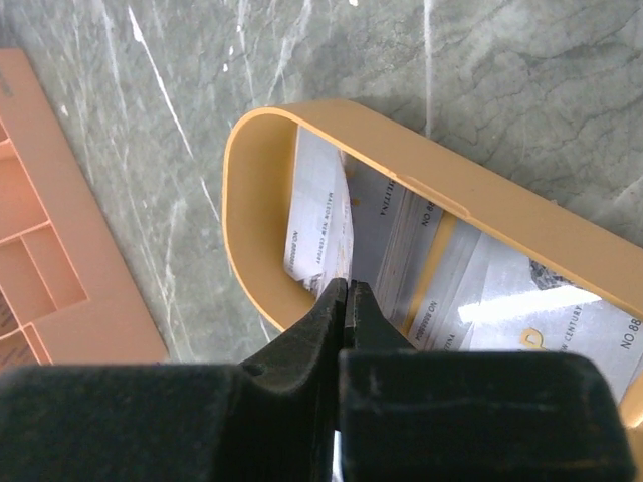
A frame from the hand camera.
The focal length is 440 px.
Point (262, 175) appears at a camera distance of 20.1 cm.
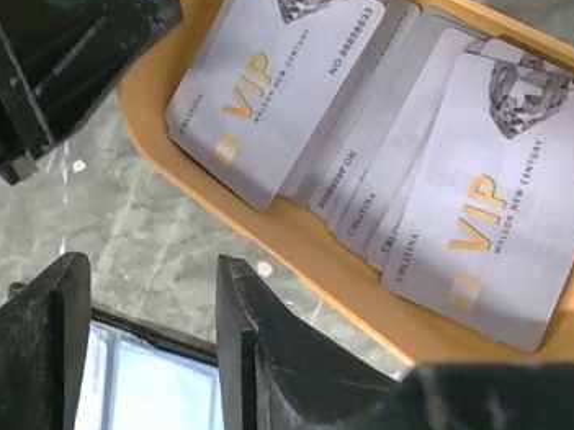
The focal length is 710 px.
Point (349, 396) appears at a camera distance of 7.4 cm.
